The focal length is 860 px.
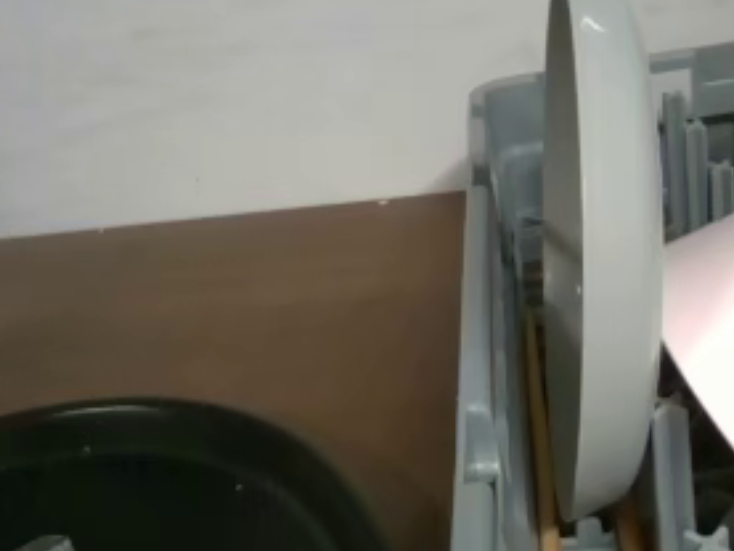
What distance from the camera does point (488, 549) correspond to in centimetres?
19.5

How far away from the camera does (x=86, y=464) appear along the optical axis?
0.44 m

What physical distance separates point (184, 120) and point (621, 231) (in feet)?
1.70

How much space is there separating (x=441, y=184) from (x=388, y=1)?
139 mm

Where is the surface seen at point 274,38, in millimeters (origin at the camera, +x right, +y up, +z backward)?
(-63, 167, -620)

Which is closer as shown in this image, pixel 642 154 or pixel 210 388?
pixel 642 154

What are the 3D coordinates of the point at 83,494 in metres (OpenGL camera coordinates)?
(-0.128, -0.100, -0.416)

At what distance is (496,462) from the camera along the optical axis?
8.94 inches

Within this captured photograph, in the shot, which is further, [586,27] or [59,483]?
[59,483]

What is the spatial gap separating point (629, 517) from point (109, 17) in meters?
0.52

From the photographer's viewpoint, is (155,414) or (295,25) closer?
(155,414)

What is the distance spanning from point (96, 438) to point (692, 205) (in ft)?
1.09

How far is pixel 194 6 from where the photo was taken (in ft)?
2.04

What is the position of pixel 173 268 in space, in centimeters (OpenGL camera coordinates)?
(-13.4, 0.5, -63.5)

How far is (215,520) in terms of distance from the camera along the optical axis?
0.38 meters

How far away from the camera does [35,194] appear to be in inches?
28.90

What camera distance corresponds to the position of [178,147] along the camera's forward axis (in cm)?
68.1

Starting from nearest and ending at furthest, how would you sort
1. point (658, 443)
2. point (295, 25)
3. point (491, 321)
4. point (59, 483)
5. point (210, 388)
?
point (658, 443) < point (491, 321) < point (59, 483) < point (210, 388) < point (295, 25)

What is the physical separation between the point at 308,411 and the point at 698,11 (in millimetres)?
361

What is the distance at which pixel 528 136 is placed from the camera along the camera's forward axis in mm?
521

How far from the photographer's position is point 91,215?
73.3 cm

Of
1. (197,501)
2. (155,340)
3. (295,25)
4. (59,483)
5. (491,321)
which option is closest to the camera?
(491,321)

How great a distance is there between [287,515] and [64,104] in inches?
17.17
